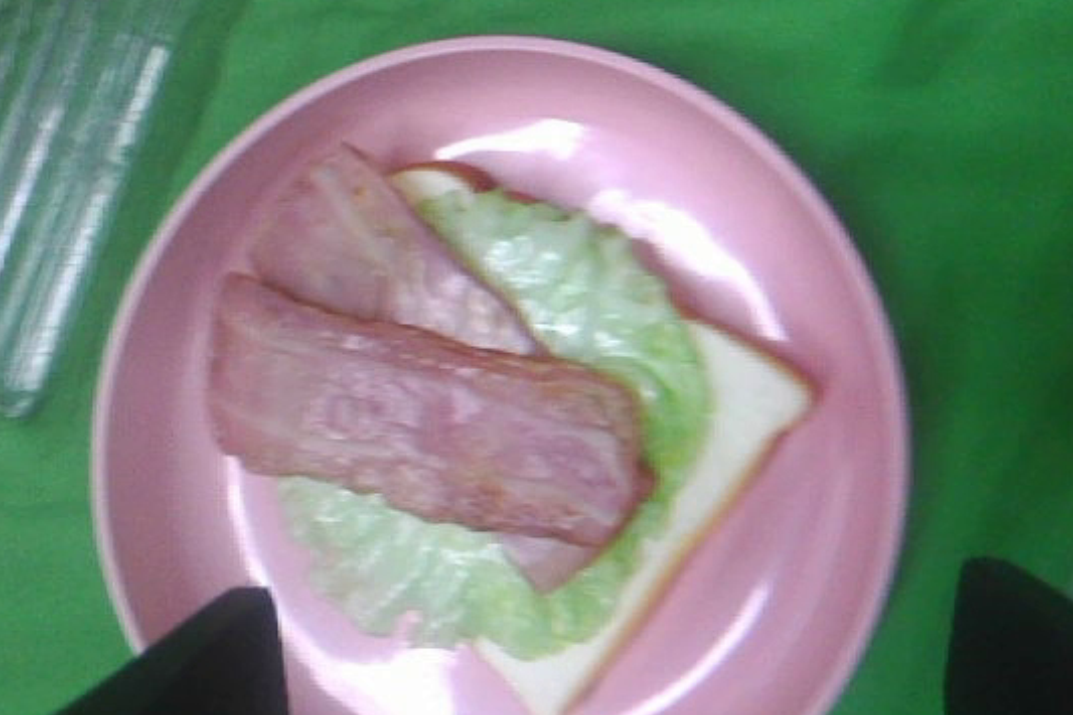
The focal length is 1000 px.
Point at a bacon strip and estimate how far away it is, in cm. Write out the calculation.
Position in the image: (472, 436)
Edges: (212, 364), (649, 480)
Span in the image = √((649 - 212)² + (480 - 364)²) = 452 px
Actual span ≈ 12.0 cm
Depth = focal length × actual span / span in the image = 1000 × 12.0 / 452 = 26.5 cm
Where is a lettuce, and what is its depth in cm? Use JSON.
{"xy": [574, 278], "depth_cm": 24.7}
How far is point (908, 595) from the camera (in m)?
0.259
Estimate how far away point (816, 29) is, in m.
0.259
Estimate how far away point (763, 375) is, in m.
0.244
